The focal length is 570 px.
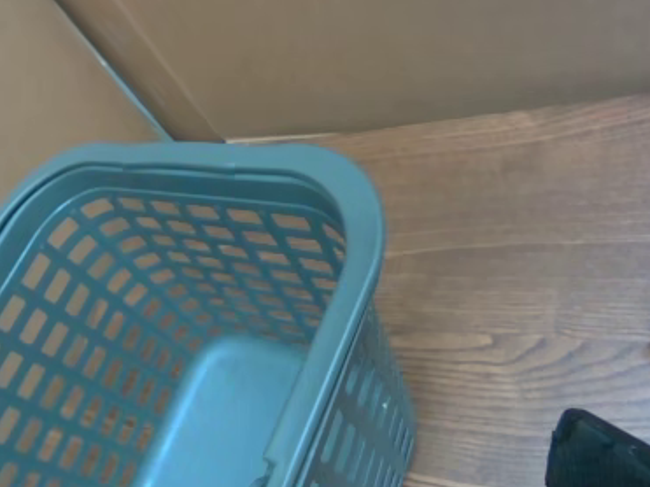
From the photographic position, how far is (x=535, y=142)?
0.600 m

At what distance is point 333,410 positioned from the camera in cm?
25.0

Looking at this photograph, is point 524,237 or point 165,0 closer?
point 524,237

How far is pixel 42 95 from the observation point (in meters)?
0.662

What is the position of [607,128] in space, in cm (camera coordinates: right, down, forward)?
(26.1, -10.8, 57.8)

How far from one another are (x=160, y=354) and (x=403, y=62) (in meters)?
0.399

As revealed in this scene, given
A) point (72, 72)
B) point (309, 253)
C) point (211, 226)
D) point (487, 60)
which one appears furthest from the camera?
point (72, 72)

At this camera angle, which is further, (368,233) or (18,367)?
(18,367)

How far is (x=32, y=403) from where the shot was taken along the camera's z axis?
41.5cm

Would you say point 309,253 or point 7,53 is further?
point 7,53

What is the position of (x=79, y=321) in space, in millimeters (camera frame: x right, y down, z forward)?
(-202, 65, 445)

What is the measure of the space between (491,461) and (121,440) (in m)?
0.308

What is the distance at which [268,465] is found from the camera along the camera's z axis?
0.216 metres

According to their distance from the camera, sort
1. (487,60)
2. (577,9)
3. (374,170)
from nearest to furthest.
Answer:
1. (577,9)
2. (487,60)
3. (374,170)

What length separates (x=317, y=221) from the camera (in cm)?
32.3

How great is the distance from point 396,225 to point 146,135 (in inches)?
17.19

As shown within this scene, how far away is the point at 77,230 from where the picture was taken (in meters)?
0.433

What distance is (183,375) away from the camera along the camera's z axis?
548 millimetres

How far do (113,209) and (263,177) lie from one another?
0.179 metres

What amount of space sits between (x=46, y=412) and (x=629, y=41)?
0.598m

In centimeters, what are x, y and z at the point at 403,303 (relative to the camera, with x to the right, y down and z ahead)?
(7.1, 5.7, 55.4)

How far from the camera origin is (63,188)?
0.412 m

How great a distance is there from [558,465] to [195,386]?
19.71 inches
